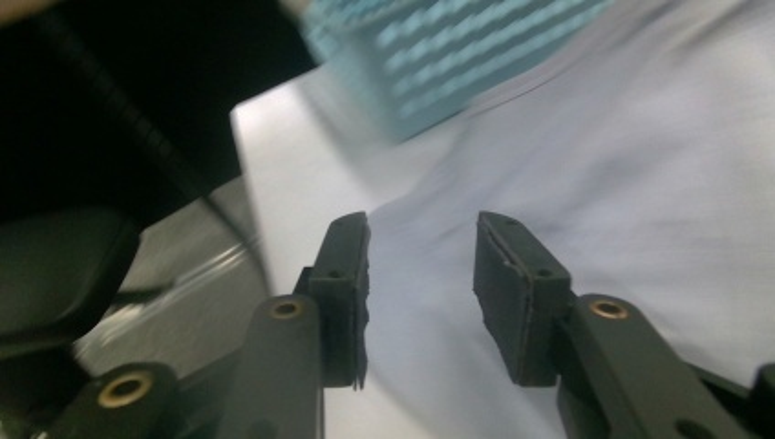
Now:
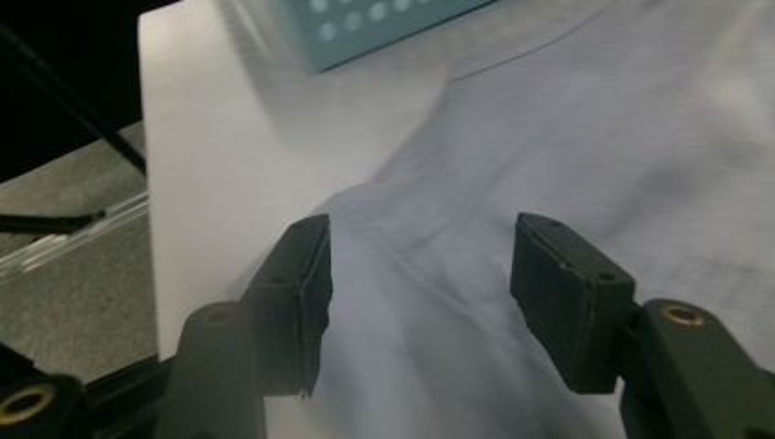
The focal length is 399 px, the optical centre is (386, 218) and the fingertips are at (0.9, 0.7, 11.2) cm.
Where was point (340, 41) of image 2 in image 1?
[417, 114]
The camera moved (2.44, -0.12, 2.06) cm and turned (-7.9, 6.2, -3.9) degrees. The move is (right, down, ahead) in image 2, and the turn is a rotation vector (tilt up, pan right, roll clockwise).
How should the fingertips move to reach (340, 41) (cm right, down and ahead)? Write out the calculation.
Same point in image 1: (417, 114)
Lens distortion: small
With the camera's turn undone = (417, 114) rotated by (7.9, -6.2, 3.9) degrees = (383, 54)
Shift in x = 383 − 340 = 43 px
Pixels from centre = 383 − 386 = -3 px
Depth = (focal length × move right − pixels from centre × move ahead) / shift = (399 × 2.44 − (-3) × 2.06) / 43 = (973.56 − (-6.18)) / 43 = 979.74 / 43 = 22.8 cm
Right of the camera = (x − centre x) × depth / focal length = (340 − 386) × 22.8 / 399 = -2.6 cm
Down from the camera = (y − centre y) × depth / focal length = (41 − 218) × 22.8 / 399 = -10.1 cm
From the fingertips = (right, down, depth) − fingertips = (-2.6, -10.1, 22.8) − (0.9, 0.7, 11.2) = (-3.5, -10.8, 11.6) cm
Between the fingers? no
